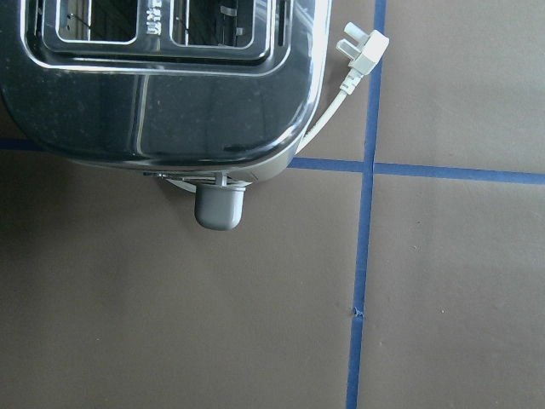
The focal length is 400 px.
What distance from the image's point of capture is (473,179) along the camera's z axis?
360mm

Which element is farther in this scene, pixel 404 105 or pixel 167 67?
pixel 404 105

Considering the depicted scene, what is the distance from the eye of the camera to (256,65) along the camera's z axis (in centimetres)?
17.7

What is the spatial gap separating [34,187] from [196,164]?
0.259 metres

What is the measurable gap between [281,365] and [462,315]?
172 millimetres

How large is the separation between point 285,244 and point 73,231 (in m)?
0.195

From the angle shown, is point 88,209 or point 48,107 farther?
point 88,209

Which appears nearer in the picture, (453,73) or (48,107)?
(48,107)

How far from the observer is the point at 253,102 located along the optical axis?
177mm

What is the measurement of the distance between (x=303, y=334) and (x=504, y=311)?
0.185 metres

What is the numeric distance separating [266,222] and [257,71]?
201 millimetres

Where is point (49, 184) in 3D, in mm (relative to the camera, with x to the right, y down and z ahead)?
(-205, -21, 363)

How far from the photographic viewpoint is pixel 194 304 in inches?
14.36

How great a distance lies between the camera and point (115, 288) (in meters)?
0.365

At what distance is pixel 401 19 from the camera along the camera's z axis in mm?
357

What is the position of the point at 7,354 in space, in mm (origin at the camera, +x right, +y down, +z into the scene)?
(-247, 137, 366)

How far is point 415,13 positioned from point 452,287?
251 mm

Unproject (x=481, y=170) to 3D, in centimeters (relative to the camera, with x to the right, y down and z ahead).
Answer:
(19.0, -3.3, 36.0)

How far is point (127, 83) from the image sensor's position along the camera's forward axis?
0.579 feet

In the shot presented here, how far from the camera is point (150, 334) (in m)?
0.365

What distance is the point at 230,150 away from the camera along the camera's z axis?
179 mm
